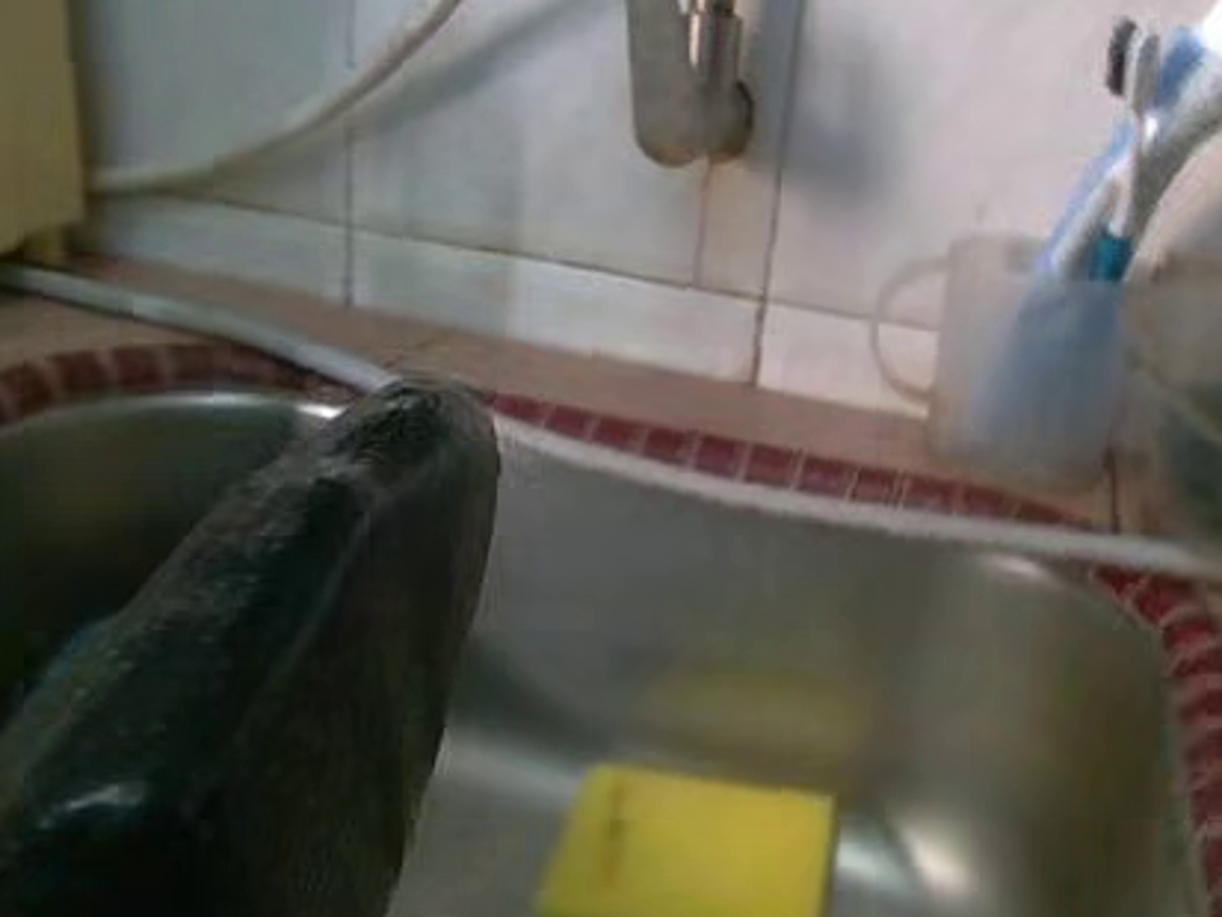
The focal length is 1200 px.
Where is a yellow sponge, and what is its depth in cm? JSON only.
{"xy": [693, 874], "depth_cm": 41.2}
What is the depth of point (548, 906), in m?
0.404
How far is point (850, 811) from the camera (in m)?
0.444
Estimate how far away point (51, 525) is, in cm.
42.1
